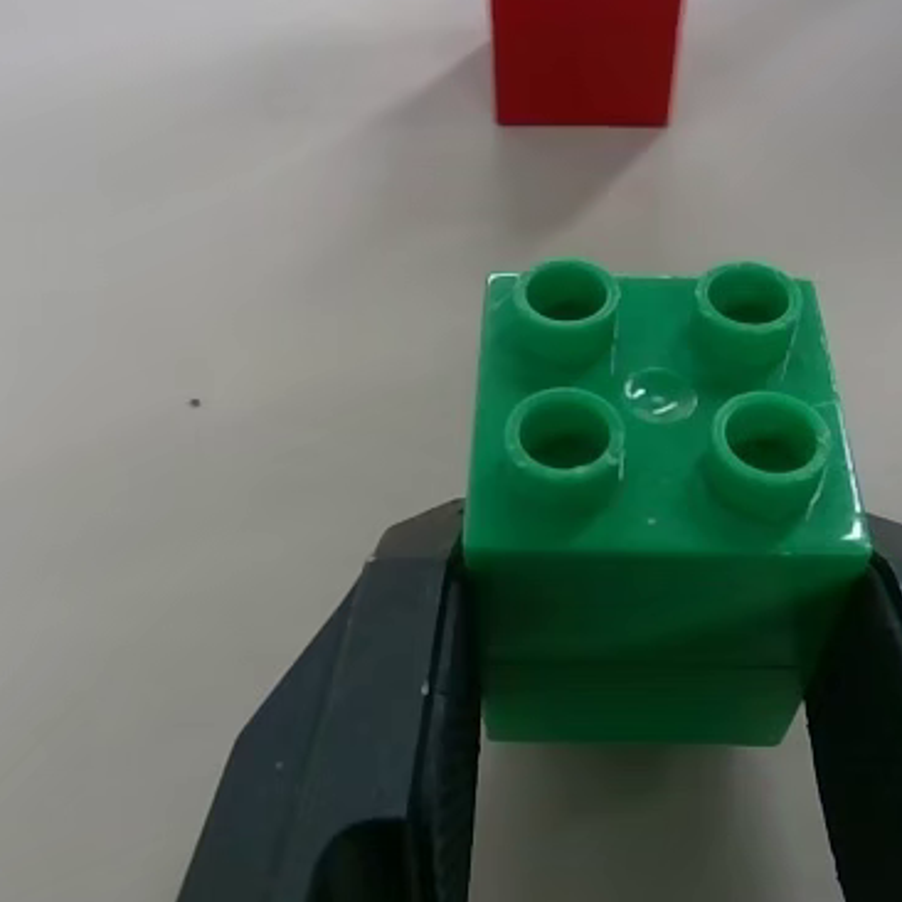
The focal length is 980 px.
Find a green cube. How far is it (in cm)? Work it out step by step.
Pixel: (671, 543)
Edges: (467, 500), (859, 505)
Apparent size = sqrt((859 - 467)^2 + (505 - 500)^2) = 392 px
Real size: about 3.1 cm
Distance = focal length * real size / apparent size = 980 * 3.1 / 392 = 7.8 cm
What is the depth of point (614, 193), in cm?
16.2
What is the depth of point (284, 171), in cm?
17.0
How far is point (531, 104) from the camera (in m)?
0.172
